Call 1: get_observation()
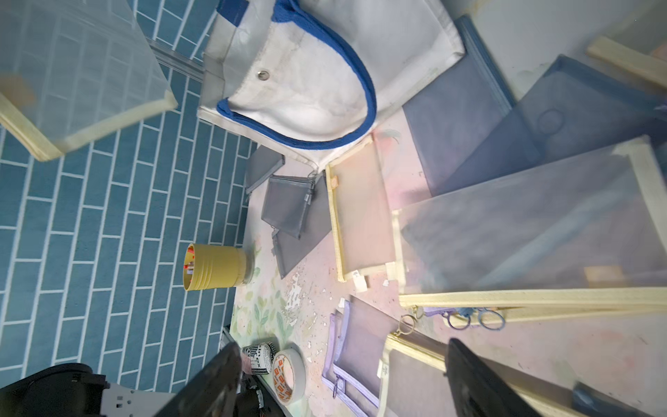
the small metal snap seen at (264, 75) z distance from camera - 25.3 cm.
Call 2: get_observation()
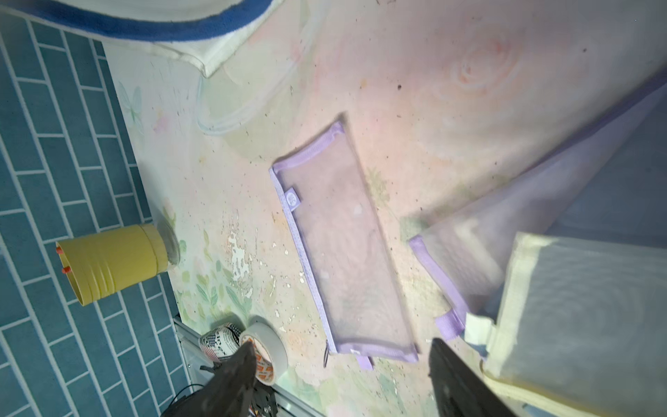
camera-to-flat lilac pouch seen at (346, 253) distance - 25.7 cm.
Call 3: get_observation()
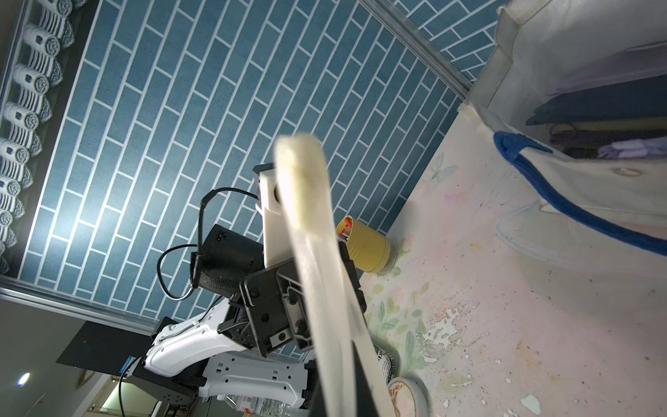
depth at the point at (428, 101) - 69.1 cm.
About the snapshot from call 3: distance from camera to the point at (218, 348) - 34.2 cm.
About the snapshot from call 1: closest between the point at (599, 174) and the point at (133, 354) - The point at (599, 174).
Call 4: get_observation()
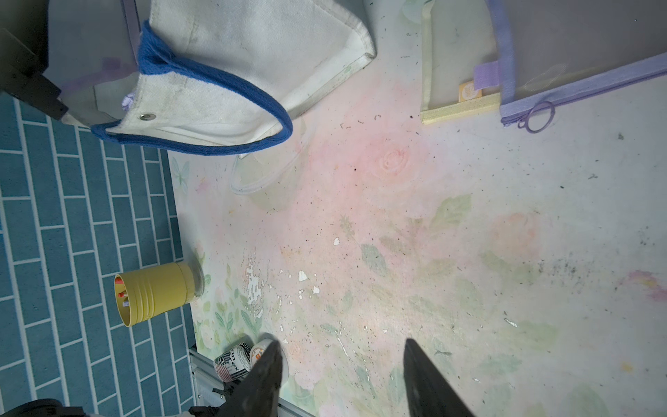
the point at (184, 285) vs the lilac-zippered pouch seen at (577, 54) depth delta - 39.4 cm.
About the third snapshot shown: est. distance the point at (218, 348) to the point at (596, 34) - 59.2 cm.
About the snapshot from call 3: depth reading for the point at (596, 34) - 25.8 cm.
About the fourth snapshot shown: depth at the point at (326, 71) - 31.5 cm.
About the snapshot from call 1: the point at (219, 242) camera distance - 77.3 cm.
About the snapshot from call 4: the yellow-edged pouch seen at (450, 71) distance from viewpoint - 25.4 cm.
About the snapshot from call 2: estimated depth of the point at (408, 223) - 21.1 cm.
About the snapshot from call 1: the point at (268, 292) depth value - 60.8 cm.
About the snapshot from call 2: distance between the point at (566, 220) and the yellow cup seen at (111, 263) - 61.4 cm.
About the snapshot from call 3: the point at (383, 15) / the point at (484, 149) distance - 39.6 cm.
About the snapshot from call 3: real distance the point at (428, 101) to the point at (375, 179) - 26.0 cm.
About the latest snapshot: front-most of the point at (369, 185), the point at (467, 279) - The point at (467, 279).
